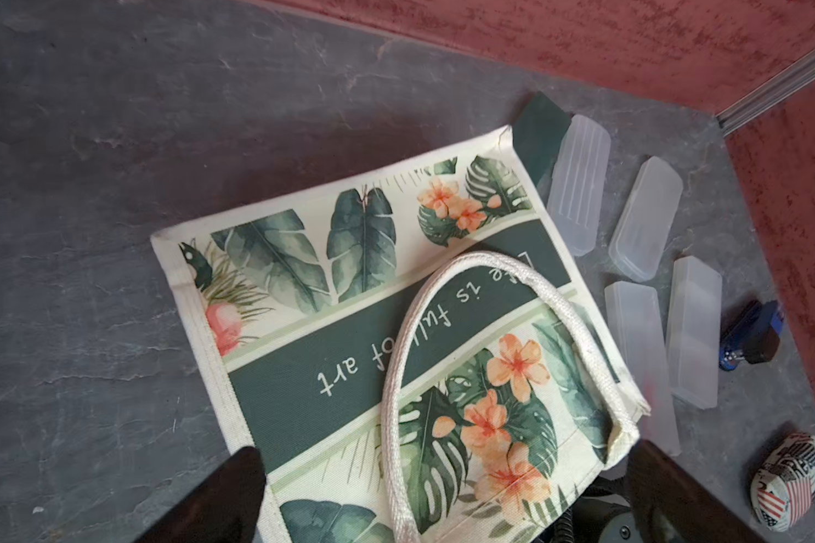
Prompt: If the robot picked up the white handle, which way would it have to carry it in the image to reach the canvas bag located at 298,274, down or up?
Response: up

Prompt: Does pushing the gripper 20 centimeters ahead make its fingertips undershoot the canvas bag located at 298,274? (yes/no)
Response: No

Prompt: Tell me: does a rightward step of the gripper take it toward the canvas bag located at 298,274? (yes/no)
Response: No

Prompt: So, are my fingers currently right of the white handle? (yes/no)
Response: Yes

